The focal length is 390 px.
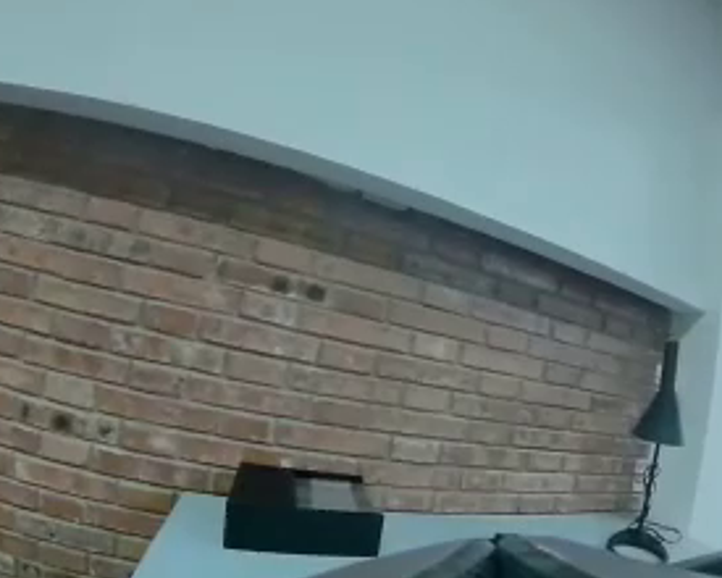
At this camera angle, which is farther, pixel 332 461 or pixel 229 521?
pixel 332 461

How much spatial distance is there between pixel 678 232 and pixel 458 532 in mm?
1000

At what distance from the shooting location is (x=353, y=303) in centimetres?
85.3

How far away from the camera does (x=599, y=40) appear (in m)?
0.916

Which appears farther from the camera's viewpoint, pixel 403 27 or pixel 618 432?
pixel 618 432

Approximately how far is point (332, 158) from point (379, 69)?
0.224 meters

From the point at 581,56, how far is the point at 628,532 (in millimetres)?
1246

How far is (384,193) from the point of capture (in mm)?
817

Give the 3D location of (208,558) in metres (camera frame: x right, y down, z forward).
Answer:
(-0.247, 0.378, 0.521)

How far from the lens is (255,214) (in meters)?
0.845

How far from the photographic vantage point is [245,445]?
78.1 centimetres

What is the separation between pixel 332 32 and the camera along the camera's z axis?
77.6 centimetres

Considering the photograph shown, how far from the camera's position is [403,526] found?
72.9 centimetres

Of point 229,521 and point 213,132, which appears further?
point 213,132

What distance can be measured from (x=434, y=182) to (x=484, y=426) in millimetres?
562

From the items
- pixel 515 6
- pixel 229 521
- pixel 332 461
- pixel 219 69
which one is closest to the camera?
pixel 229 521

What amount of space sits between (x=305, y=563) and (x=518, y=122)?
95.6 cm

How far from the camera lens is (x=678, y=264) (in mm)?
871

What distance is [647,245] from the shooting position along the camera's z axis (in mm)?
855

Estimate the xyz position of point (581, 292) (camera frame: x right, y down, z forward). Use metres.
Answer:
(0.583, -0.001, 0.953)

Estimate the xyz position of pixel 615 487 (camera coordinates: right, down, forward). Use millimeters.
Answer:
(716, 582, 898)

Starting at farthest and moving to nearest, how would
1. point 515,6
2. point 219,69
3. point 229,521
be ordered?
point 515,6
point 219,69
point 229,521

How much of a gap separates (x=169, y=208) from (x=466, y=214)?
59.7cm
